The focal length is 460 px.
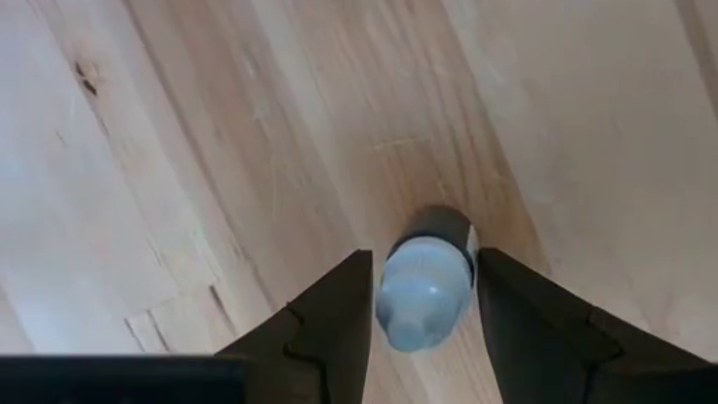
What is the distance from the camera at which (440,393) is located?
5.04 inches

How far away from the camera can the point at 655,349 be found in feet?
0.20

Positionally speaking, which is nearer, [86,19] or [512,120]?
[512,120]

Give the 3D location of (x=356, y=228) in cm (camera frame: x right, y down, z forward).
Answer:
(0.0, 0.7, 12.4)

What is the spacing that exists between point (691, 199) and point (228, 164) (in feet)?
0.38

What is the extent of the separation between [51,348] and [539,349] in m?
0.17

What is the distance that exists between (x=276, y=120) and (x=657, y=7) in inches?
3.68

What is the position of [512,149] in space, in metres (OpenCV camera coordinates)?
(0.037, -0.013, 0.108)

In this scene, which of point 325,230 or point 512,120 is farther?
point 325,230

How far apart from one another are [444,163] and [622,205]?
43 mm

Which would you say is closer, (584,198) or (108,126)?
(584,198)

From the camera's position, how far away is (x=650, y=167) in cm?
9.9

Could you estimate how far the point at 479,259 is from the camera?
102 mm

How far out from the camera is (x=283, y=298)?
0.14 metres

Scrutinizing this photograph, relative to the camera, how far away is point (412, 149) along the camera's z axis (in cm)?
11.5

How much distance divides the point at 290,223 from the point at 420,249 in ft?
0.15

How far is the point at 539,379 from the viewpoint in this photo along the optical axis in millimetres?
72

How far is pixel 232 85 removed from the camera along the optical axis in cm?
12.5

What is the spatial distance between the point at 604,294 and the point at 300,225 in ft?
0.26

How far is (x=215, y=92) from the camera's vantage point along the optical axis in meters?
0.13

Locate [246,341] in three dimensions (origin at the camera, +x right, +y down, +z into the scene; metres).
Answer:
(-0.016, 0.020, 0.066)
